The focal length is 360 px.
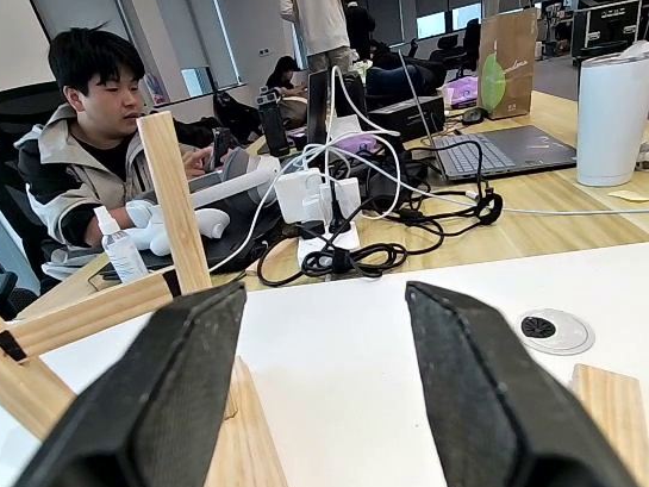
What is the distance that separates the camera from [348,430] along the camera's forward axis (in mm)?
261

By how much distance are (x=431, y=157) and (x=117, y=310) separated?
0.77 meters

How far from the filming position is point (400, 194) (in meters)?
0.63

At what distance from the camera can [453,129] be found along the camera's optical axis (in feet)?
3.59

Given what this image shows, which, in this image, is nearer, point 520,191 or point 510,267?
point 510,267

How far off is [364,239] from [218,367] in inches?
19.02

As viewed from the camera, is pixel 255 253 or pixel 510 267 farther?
pixel 255 253

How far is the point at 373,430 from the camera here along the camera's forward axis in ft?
0.84

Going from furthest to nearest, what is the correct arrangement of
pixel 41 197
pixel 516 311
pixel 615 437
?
pixel 41 197, pixel 516 311, pixel 615 437

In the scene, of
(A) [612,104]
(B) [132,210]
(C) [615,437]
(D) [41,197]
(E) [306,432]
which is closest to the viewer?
(C) [615,437]

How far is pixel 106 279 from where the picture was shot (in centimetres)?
61.2

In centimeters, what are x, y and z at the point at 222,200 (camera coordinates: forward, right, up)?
(64.4, -18.1, 7.5)

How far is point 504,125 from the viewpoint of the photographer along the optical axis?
1.00 metres

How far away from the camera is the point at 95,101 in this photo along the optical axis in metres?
0.94

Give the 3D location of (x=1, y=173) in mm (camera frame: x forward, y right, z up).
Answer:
(1103, -972, 211)

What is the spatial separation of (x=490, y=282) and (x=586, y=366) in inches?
5.72

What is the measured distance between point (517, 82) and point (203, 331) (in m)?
1.19

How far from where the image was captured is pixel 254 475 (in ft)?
0.70

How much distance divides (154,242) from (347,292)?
0.35 m

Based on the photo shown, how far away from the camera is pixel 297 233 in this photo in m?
0.59

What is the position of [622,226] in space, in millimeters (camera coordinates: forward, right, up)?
(440, 360, 20)

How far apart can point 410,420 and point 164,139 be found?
0.25 metres

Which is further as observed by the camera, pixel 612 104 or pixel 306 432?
pixel 612 104
